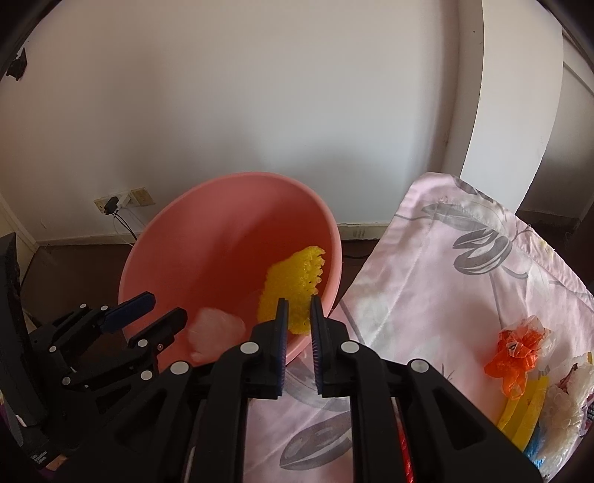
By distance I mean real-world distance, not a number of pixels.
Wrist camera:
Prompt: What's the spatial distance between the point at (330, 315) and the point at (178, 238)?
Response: Around 20.3 cm, point to point.

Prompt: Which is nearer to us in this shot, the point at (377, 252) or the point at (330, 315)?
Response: Closer: the point at (330, 315)

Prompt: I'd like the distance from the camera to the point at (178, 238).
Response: Roughly 25.6 cm.

